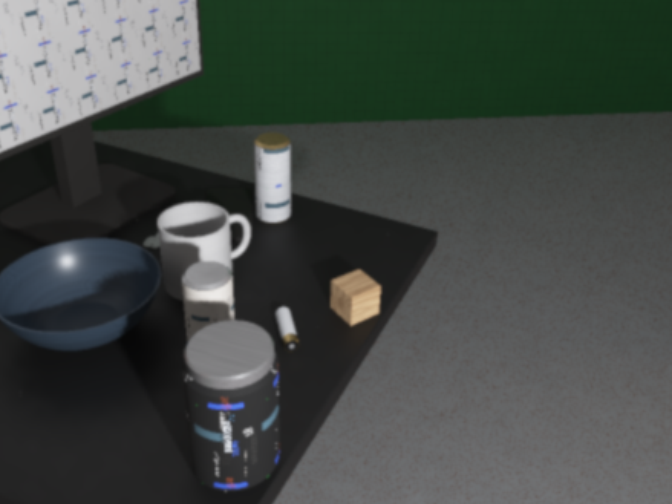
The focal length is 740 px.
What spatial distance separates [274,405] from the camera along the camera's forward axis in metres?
0.72

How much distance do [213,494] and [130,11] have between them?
72.0 centimetres

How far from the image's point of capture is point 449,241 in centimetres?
286.4

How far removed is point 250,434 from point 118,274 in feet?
1.25

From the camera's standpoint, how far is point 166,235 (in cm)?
95.0

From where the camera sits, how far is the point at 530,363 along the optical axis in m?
2.30

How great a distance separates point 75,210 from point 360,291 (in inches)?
19.17

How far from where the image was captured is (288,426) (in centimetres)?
82.1

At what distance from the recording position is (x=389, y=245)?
1.12 m

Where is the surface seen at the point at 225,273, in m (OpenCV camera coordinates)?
(-0.119, 0.023, 0.822)

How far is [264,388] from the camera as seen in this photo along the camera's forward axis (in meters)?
0.69

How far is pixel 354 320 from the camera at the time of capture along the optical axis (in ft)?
3.15

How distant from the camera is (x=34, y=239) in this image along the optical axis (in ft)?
3.63

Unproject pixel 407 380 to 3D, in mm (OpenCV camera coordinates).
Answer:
(217, 384, 2227)

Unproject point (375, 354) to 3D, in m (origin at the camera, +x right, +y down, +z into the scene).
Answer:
(0.126, 0.318, 2.319)
